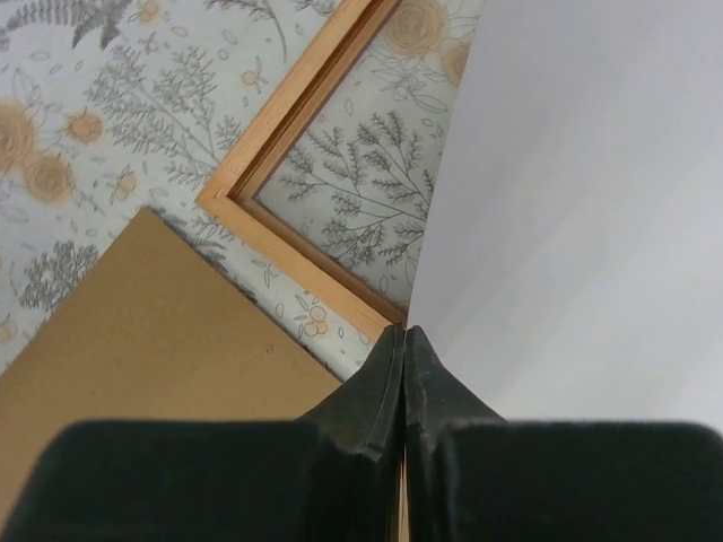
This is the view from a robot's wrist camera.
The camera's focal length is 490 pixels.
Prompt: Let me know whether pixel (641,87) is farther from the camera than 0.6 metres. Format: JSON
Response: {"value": false}

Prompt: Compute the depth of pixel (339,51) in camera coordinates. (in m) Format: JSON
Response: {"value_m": 0.281}

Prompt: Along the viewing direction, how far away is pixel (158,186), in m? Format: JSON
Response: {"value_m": 0.306}

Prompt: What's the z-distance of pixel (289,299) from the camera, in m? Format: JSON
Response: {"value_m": 0.290}

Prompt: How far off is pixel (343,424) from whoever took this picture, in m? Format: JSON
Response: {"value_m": 0.076}

